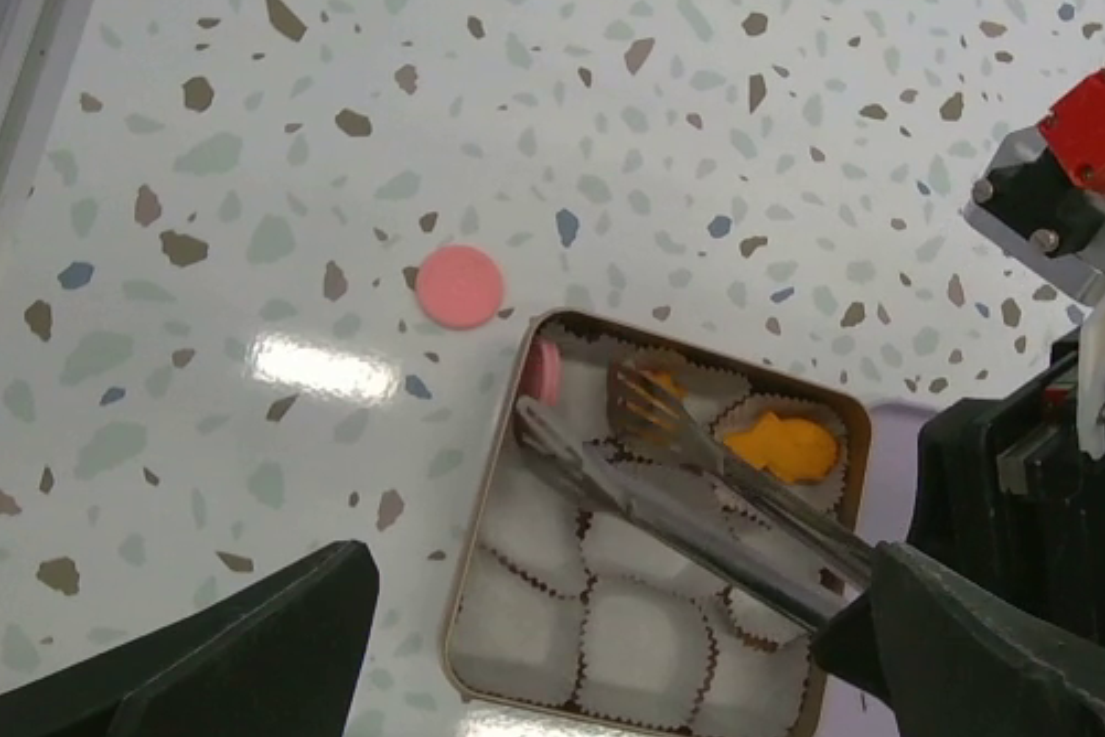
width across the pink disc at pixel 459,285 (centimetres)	5
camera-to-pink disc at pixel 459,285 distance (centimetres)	45
